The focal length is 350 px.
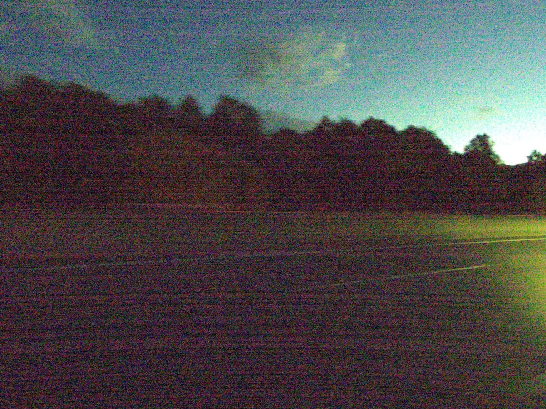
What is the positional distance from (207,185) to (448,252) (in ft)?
82.9

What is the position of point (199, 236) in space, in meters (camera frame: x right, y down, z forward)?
(-2.19, 0.91, 10.41)

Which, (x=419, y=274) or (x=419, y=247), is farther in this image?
(x=419, y=247)

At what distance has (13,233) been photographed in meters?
7.82

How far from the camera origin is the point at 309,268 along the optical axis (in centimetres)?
842

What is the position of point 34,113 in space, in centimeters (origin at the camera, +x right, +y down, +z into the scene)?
(-3172, -1162, 4502)

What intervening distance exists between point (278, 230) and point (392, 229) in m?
5.92

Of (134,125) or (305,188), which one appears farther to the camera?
(305,188)

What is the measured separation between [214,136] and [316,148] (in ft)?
87.2

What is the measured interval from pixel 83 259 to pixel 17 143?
45.3 meters

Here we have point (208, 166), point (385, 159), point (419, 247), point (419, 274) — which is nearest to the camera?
point (419, 274)

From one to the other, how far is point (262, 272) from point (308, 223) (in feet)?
17.8

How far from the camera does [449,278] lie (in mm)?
7852

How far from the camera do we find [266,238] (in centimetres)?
1176

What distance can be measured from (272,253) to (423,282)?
15.0 ft

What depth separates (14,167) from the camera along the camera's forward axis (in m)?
42.6

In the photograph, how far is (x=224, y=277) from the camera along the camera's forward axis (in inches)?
281

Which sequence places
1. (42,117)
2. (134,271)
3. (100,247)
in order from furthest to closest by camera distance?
(42,117) → (100,247) → (134,271)

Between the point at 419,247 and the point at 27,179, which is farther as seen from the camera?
the point at 27,179

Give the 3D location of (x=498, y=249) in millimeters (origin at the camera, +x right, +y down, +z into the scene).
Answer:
(8663, 1660, 14100)

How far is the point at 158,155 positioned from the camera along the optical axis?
31.1 m

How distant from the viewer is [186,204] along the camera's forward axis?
39282mm

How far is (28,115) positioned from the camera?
1735 inches
